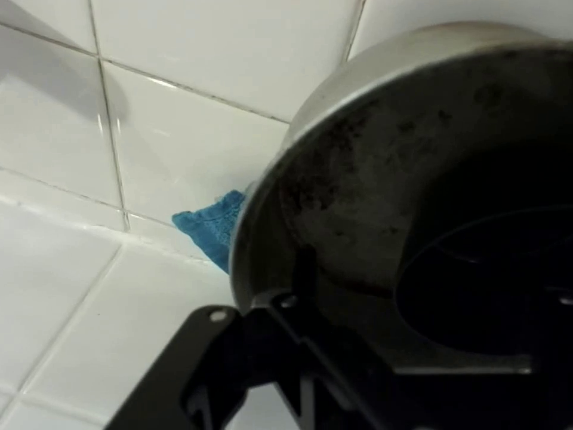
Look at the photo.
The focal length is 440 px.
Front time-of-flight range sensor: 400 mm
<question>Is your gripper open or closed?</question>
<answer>I can't tell for sure, because the black parts at the bottom are too dark and blend into the shadows.</answer>
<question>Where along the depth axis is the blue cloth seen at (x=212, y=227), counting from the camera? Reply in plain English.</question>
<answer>Somewhere near 9.6 inches.</answer>
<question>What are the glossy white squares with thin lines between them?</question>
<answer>Ceramic-looking tiles</answer>
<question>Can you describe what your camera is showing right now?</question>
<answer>I see a corner of white glossy tiles with a large round metal container, darkly stained inside, taking up much of the right side. Something bright and soft pokes out from behind its rim, and a dark round shape sits in the shadows inside it. Black mechanical parts, probably my gripper, reach in from the bottom.</answer>
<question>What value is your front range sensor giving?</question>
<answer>400 mm</answer>
